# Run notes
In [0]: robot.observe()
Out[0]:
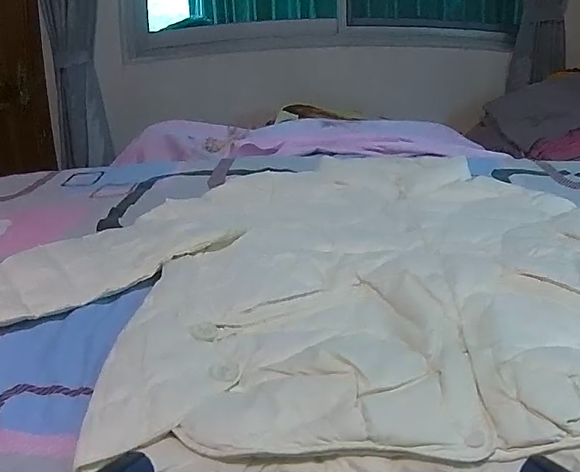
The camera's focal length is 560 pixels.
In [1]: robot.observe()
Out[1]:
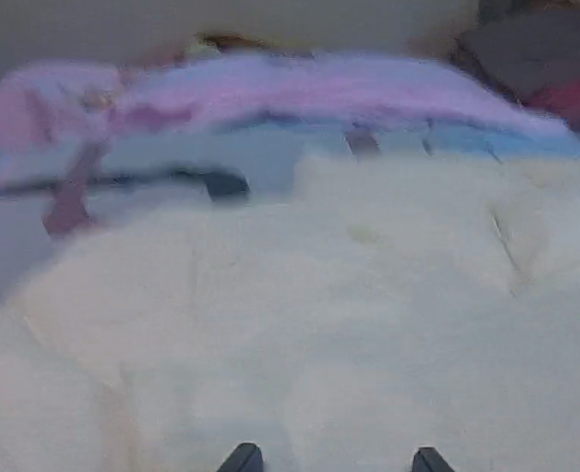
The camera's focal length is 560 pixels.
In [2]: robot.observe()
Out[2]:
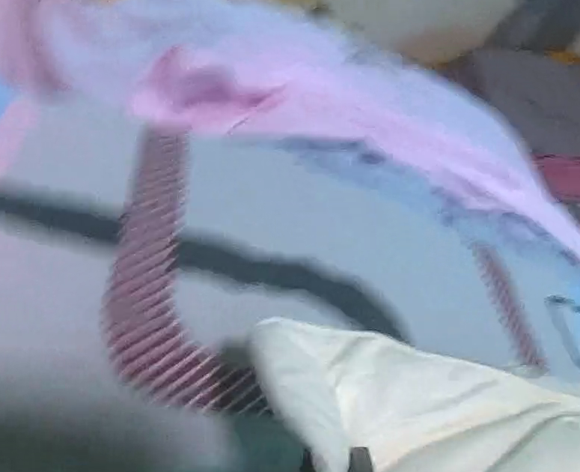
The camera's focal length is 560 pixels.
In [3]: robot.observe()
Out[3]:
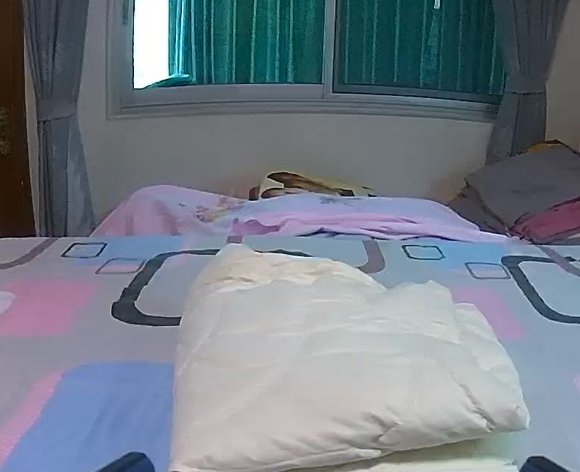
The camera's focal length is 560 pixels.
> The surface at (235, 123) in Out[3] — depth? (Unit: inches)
approx. 86.8in
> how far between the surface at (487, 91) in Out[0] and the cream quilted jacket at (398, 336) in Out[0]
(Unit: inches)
approx. 80.8in
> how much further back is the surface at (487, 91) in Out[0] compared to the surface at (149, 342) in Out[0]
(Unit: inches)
approx. 69.8in
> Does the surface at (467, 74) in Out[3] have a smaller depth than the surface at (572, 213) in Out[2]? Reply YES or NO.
NO
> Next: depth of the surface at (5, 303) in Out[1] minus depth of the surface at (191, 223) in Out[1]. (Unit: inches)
approx. -1.8in
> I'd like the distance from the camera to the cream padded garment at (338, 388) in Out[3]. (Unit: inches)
approx. 14.8in
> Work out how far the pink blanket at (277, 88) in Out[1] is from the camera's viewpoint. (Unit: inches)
approx. 25.9in
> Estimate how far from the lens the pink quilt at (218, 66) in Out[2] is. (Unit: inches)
approx. 16.5in
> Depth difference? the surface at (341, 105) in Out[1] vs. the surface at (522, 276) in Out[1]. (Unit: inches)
approx. 14.0in
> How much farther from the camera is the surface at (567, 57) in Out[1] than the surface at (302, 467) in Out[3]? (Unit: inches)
37.0in
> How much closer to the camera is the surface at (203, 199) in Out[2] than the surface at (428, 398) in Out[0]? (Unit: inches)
2.5in
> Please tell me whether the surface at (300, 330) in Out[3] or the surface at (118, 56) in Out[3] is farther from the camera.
the surface at (118, 56) in Out[3]
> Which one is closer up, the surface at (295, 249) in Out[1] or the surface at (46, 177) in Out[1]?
the surface at (295, 249) in Out[1]
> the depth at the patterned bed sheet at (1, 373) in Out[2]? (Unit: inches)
approx. 6.3in
